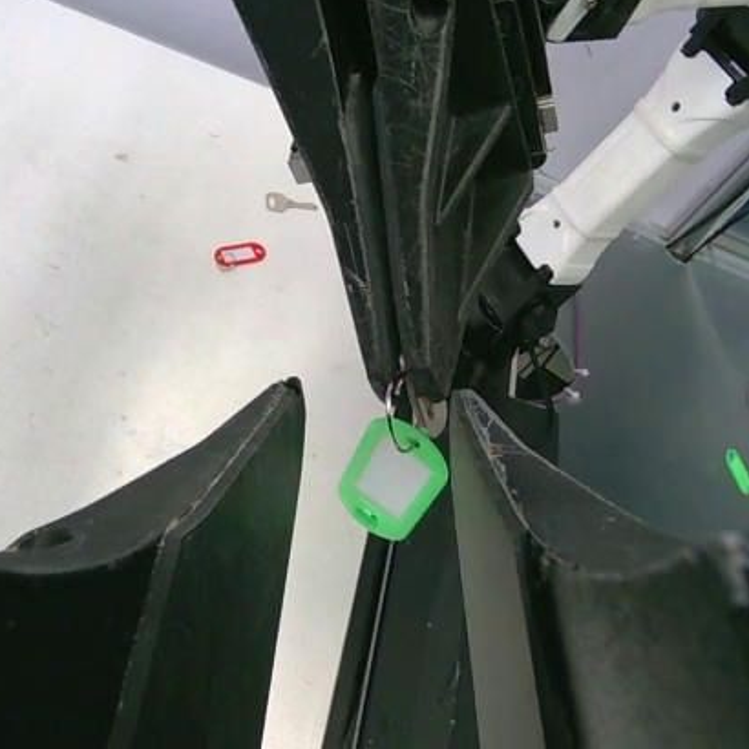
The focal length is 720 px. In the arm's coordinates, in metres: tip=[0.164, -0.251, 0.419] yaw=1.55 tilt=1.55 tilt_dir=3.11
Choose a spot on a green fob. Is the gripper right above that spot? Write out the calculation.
Green fob: at (390, 485)
Spot straight below the gripper: (178, 713)
Error right in the picture: about 0.011 m
Error up in the picture: about -0.007 m, after correcting for the viewing angle (in raw pixels, the point is above the landing spot)
Picture right, in the arm's axes = (cos(yaw), sin(yaw)) = (cos(1.55), sin(1.55)) = (0.021, 1.000)
Picture up, in the arm's axes = (-sin(yaw), cos(yaw)) = (-1.000, 0.021)
Move = error right * picture right + error up * picture up = 0.011 * (0.021, 1.000) + (-0.007) * (-1.000, 0.021) = (0.007, 0.011) m
Target = tip + move = (0.164, -0.251) + (0.007, 0.011) = (0.171, -0.240) m
Length of the move = sqrt(0.007^2 + 0.011^2) = 0.013 m
Lined up (within 0.02 m)? 0.013 < 0.02, so yes
